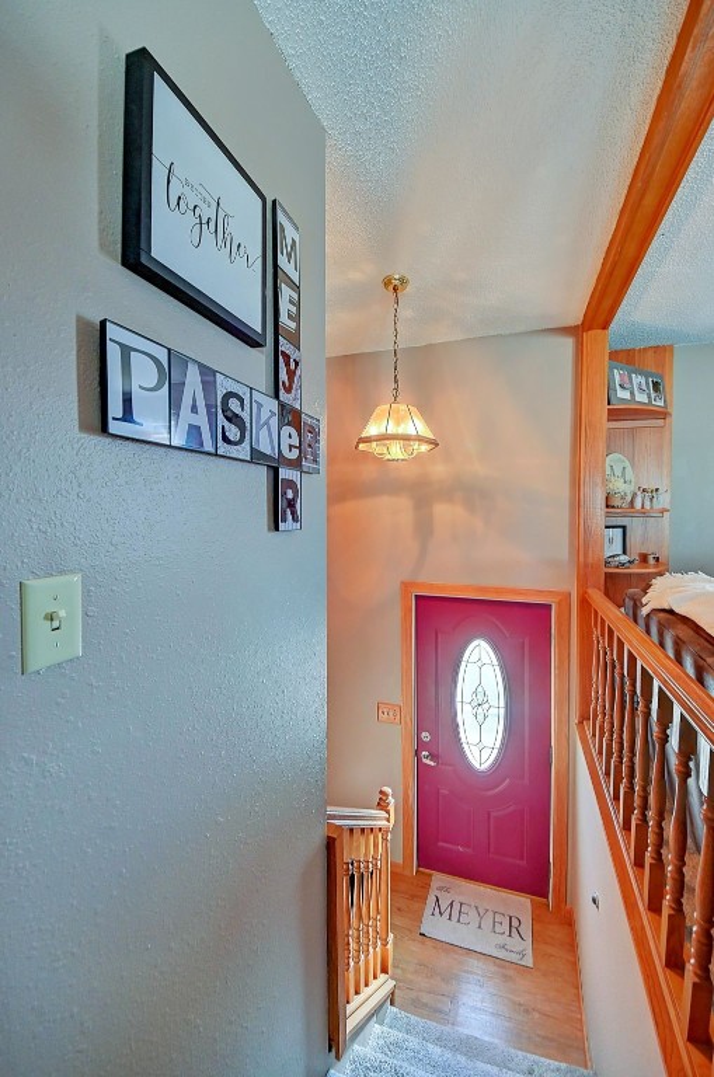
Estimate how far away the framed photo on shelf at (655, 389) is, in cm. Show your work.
Endpoints: (654, 372), (657, 407)
Actual size ≈ 21.8 cm
Apparent size = √((657 - 654)² + (407 - 372)²) = 35 px
Focal length ≈ 470 px
Distance = focal length × actual size / apparent size = 470 × 21.8 / 35 = 292.7 cm
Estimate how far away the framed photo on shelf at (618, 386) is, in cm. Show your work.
Endpoints: (618, 362), (620, 404)
Actual size ≈ 25.1 cm
Apparent size = √((620 - 618)² + (404 - 362)²) = 42 px
Distance = focal length × actual size / apparent size = 470 × 25.1 / 42 = 280.9 cm
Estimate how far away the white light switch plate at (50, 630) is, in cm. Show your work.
Endpoints: (50, 577), (52, 667)
Actual size ≈ 11.1 cm
Apparent size = √((52 - 50)² + (667 - 577)²) = 90 px
Distance = focal length × actual size / apparent size = 470 × 11.1 / 90 = 58.0 cm
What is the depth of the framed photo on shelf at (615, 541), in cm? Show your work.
Endpoints: (615, 524), (615, 556)
Actual size ≈ 20.5 cm
Apparent size = 556 - 524 = 32 px
Distance = focal length × actual size / apparent size = 470 × 20.5 / 32 = 301.1 cm
